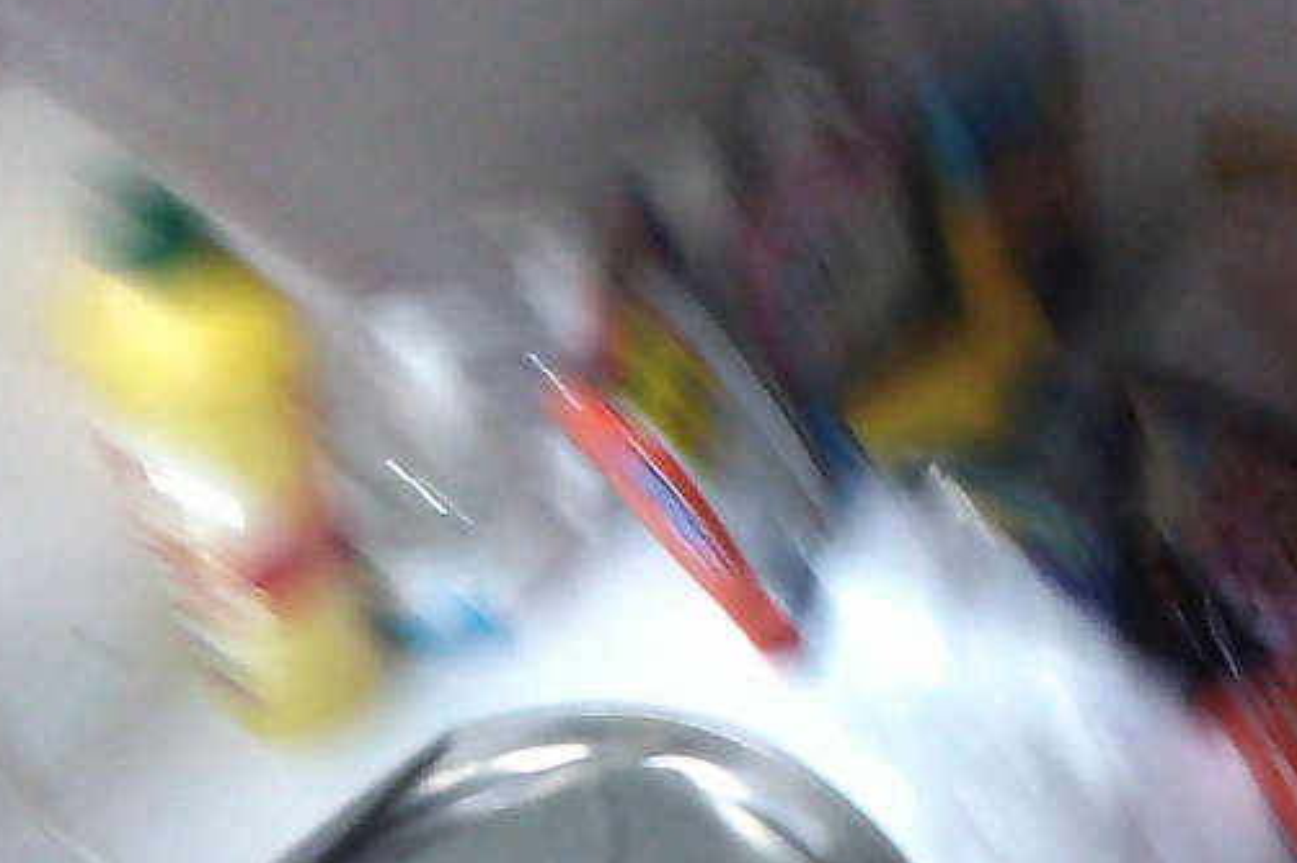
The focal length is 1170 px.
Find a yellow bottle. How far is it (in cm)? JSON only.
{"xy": [187, 344], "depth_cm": 32.6}
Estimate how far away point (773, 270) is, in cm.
52.0
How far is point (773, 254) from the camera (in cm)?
52.2
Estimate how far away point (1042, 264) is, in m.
0.60
